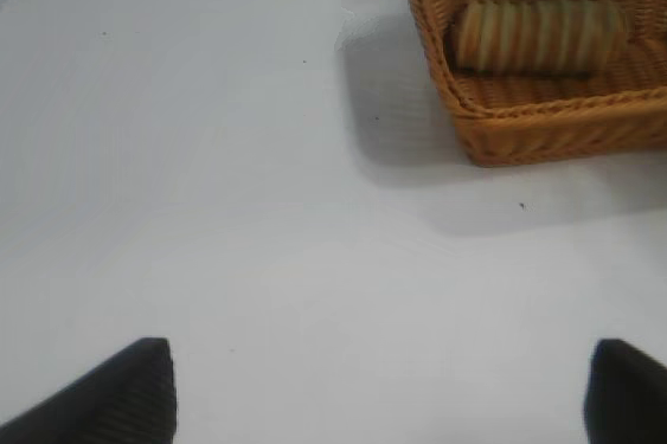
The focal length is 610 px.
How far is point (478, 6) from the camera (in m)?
0.467
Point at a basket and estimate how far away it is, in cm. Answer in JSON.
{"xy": [570, 105], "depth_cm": 37.8}
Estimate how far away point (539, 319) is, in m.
0.372
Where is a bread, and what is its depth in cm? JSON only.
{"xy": [538, 33], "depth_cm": 46.5}
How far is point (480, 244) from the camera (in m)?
0.406
